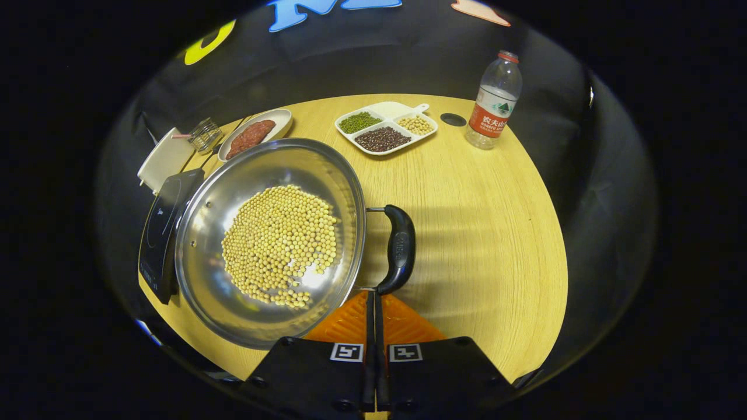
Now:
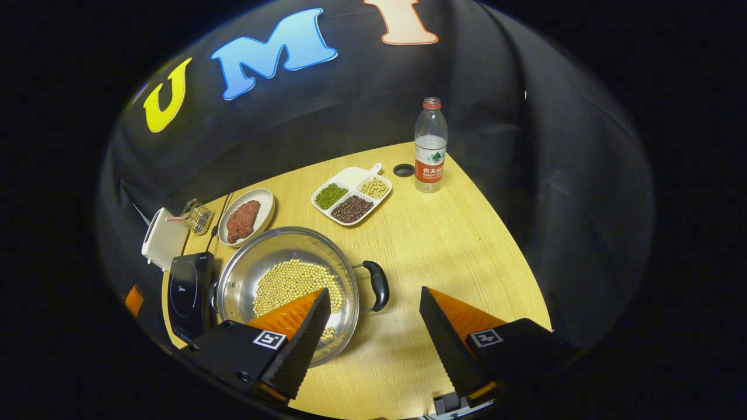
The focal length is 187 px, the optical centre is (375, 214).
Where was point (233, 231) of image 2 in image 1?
[236, 148]
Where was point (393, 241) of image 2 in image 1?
[426, 187]
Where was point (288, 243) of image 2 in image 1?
[291, 160]
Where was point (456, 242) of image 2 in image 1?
[503, 212]
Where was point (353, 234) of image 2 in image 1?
[377, 167]
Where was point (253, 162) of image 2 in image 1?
[282, 85]
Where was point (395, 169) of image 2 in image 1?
[443, 117]
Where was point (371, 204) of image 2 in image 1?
[408, 139]
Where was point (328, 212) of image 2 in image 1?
[351, 137]
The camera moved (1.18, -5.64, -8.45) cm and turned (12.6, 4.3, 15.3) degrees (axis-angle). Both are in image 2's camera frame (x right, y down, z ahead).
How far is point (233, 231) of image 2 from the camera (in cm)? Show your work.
In image 1: (236, 148)
Lens distortion: too large to triangulate
Depth by eye ~ 39.8 cm
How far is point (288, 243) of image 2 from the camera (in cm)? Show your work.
In image 1: (291, 160)
Lens distortion: too large to triangulate
Depth by eye ~ 31.5 cm
